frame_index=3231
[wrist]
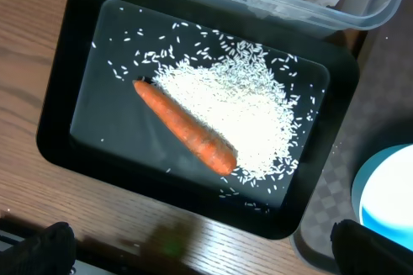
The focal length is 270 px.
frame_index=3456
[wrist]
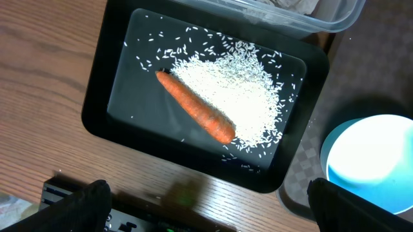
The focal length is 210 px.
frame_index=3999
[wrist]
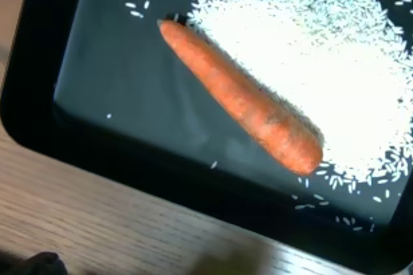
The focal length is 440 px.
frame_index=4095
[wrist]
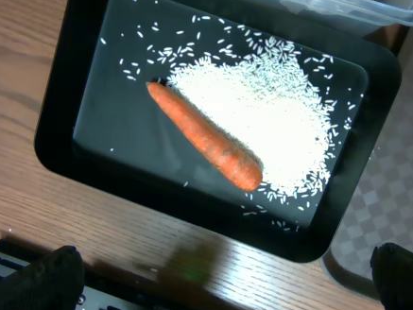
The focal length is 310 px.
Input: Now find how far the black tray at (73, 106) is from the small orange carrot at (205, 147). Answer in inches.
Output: 5.3
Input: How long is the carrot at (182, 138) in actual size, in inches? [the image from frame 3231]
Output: 5.3
